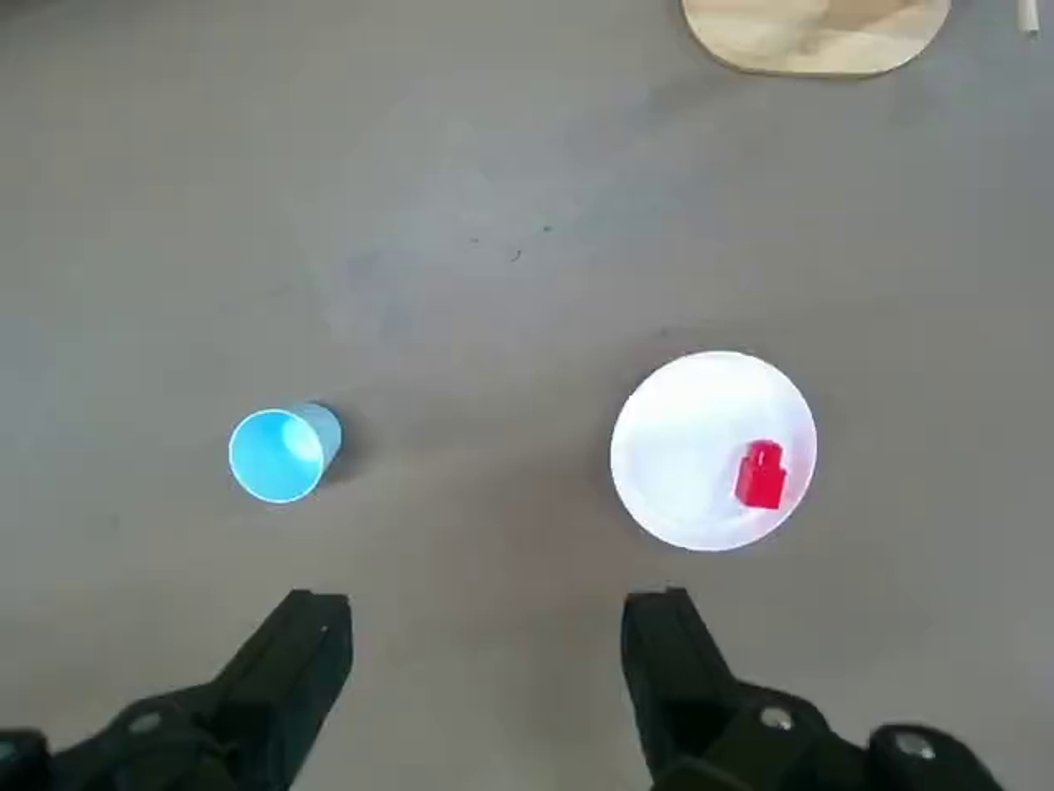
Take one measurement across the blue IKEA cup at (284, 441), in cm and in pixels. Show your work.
Physical size ≈ 8.1 cm
Opposite edges: (279, 408), (293, 499)
Apparent size = √((293 - 279)² + (499 - 408)²) = 92 px
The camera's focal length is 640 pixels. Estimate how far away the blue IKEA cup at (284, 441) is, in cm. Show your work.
Distance = focal length · physical size / apparent size = 640 · 8.1 / 92 = 56.3 cm
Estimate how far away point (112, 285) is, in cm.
55.9
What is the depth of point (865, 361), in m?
0.571
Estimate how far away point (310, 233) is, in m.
0.550
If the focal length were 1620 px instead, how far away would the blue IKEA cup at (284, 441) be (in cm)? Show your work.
Distance = focal length · physical size / apparent size = 1620 · 8.1 / 92 = 142.6 cm
